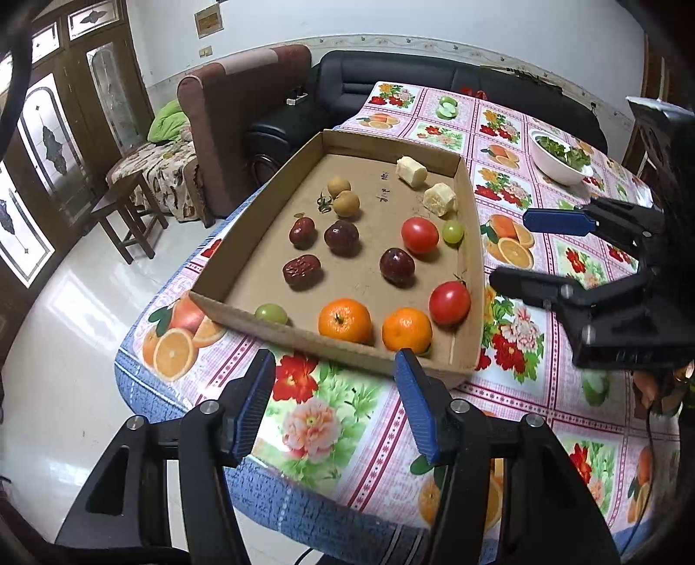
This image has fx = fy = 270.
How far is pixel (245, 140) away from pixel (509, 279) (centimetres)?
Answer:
145.5
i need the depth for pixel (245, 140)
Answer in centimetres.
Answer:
122.1
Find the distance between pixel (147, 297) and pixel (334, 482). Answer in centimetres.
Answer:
153.4
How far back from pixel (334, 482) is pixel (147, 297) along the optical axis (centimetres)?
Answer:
111.7
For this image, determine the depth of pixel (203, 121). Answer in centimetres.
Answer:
97.5
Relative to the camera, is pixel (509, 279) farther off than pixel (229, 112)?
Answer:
No
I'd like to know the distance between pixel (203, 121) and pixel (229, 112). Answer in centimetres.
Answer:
14.3
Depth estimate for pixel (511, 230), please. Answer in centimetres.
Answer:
26.7
